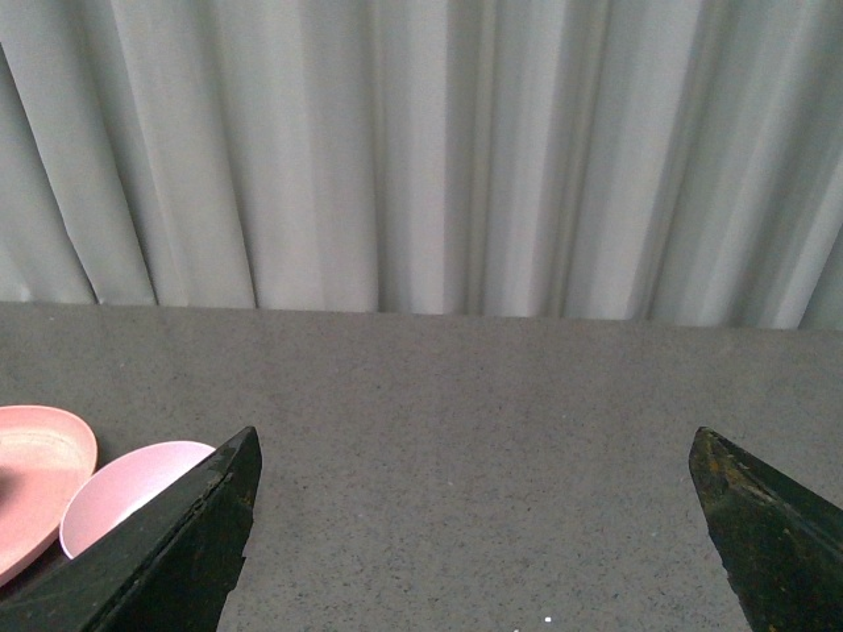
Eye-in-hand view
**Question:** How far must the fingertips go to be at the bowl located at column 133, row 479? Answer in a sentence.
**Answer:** Measured at the fingertips, my distance to the bowl located at column 133, row 479 is 43.5 centimetres.

